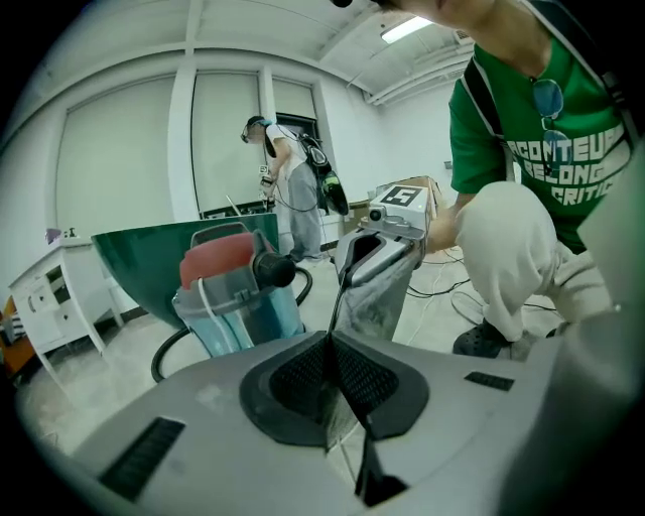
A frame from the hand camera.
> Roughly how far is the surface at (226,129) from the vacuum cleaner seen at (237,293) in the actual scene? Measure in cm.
That's roughly 195.7 centimetres.
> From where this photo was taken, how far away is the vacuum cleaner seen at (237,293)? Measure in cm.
It's 26.0 centimetres away.
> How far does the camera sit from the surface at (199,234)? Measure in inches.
It's 11.6 inches away.
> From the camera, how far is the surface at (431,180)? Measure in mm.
I'd estimate 1088 millimetres.
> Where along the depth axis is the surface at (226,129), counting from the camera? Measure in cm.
It's 118.8 centimetres away.
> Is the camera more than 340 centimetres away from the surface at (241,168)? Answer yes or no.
no
